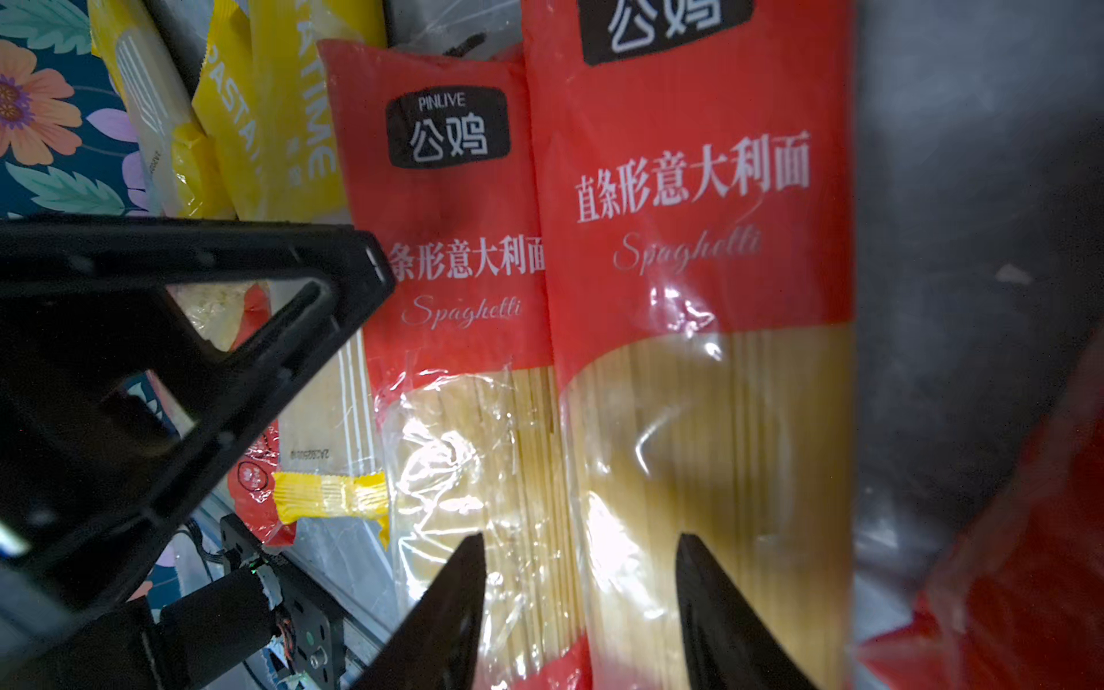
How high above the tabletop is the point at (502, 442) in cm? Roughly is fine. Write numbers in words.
four centimetres
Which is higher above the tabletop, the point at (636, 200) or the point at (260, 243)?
the point at (260, 243)
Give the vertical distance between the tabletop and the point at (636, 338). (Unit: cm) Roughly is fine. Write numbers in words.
three centimetres
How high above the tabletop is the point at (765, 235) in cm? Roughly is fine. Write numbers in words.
three centimetres
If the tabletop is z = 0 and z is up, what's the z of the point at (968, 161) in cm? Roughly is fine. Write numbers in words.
zero centimetres
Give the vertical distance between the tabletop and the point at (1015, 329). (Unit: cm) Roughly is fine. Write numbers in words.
zero centimetres
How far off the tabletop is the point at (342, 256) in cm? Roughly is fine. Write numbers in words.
eight centimetres
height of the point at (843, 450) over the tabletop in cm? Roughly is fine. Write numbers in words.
two centimetres
